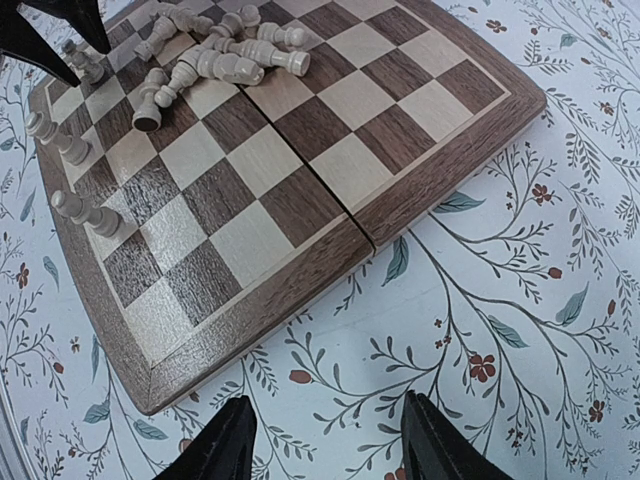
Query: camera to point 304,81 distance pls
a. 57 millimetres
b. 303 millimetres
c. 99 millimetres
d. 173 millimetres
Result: d
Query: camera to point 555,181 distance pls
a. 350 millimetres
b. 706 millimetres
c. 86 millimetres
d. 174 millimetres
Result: d
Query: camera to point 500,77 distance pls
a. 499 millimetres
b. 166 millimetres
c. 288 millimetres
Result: b
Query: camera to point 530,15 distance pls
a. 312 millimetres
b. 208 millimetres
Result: b
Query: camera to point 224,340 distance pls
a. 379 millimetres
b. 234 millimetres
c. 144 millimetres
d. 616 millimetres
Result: c
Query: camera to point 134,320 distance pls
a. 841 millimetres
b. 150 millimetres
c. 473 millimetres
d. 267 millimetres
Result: b
